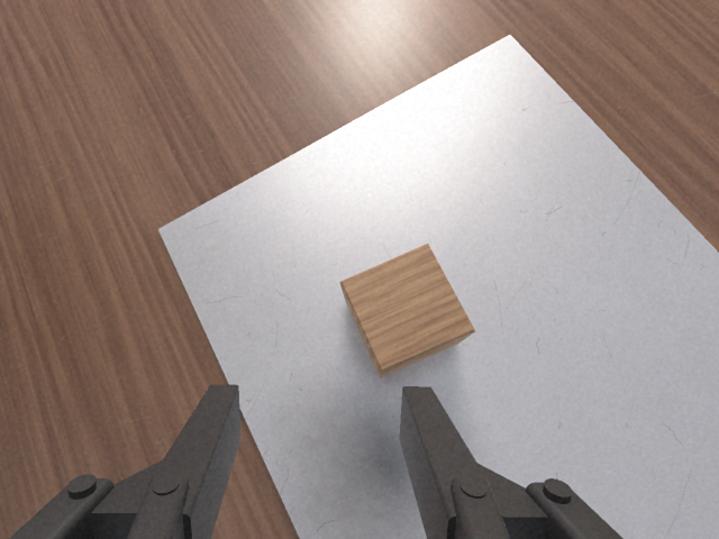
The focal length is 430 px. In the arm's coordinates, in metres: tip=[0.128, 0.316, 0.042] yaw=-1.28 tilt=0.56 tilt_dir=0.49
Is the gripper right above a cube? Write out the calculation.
Cube: pixel (406, 310)
Where the gripper would land: (340, 409)
Gap right in the picture ≈ 0.027 m
Gap up in the picture ≈ 0.036 m
Picture right, in the arm's axes = (cos(yaw), sin(yaw)) = (cos(-1.28), sin(-1.28)) = (0.287, -0.958)
Picture up, in the arm's axes = (-sin(yaw), cos(yaw)) = (0.958, 0.287)
Move = gap right × picture right + gap up × picture up = 0.027 × (0.287, -0.958) + 0.036 × (0.958, 0.287) = (0.042, -0.016) m
New position = tip + move = (0.128, 0.316) + (0.042, -0.016) = (0.170, 0.300) m
Distance to move = √(0.042² + (-0.016)²) = 0.045 m
Lined up (within 0.02 m)? 0.045 ≥ 0.02, so no
